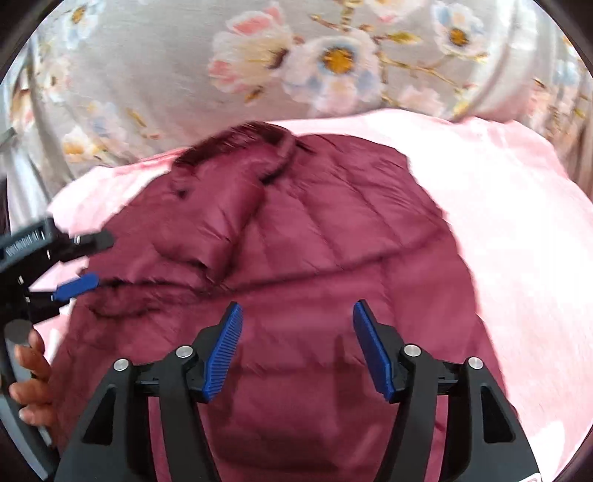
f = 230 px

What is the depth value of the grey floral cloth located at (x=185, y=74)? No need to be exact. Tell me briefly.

Close to 32 cm.

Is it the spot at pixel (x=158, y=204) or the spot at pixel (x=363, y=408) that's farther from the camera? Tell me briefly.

The farther one is the spot at pixel (x=158, y=204).

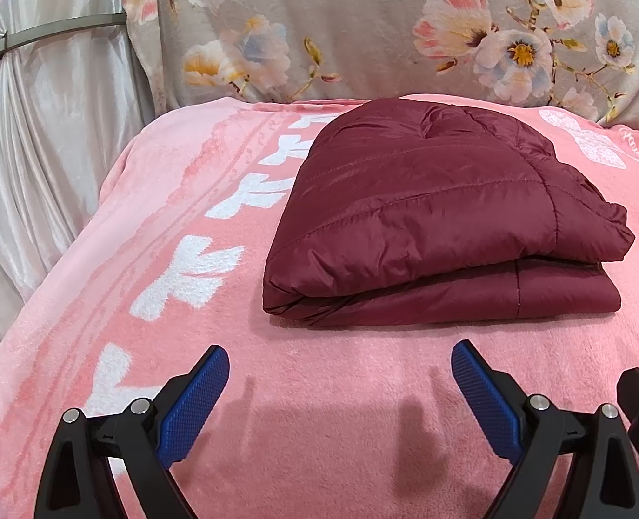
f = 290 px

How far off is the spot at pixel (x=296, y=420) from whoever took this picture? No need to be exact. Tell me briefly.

I'd say 13 cm.

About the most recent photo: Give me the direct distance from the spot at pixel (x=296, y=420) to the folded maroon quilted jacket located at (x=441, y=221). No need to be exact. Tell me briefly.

I'd say 13 cm.

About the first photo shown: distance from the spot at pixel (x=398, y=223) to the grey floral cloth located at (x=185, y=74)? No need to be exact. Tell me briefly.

That's roughly 47 cm.

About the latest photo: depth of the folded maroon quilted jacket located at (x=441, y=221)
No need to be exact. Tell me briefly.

The camera is 14 cm from the folded maroon quilted jacket located at (x=441, y=221).

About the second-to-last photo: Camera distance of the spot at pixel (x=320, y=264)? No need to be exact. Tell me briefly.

The depth is 20 cm.

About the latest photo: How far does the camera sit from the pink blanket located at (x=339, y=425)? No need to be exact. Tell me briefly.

That's 12 cm.

